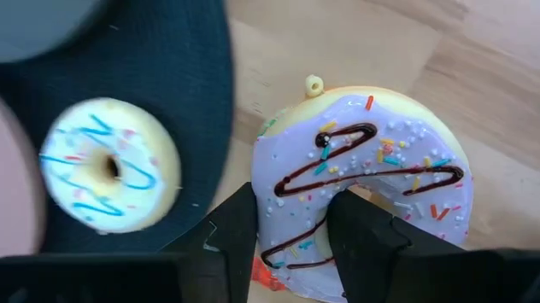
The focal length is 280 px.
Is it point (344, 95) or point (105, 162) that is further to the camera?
point (105, 162)

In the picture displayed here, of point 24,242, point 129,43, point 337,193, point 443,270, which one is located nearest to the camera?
point 443,270

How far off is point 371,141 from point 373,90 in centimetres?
1.6

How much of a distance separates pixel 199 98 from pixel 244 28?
0.162ft

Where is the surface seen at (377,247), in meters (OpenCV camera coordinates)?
(0.027, 0.024, 0.069)

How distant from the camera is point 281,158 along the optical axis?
8.8 cm

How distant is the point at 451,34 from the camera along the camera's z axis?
14.4cm

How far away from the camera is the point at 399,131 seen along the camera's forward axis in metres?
0.084

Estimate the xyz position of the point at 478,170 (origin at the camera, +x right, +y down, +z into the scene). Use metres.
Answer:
(0.117, 0.011, 0.154)

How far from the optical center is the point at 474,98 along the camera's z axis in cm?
14.8

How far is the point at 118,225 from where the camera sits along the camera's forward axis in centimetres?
16.5

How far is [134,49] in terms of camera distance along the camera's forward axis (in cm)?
17.3

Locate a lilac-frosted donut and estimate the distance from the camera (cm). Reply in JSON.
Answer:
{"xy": [365, 171], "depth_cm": 8.7}

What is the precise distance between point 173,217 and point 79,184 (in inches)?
2.37

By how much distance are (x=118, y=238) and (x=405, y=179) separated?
200 mm

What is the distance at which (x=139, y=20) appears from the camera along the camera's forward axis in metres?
0.169

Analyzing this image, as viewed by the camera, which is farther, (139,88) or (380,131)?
(139,88)

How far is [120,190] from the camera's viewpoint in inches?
6.39
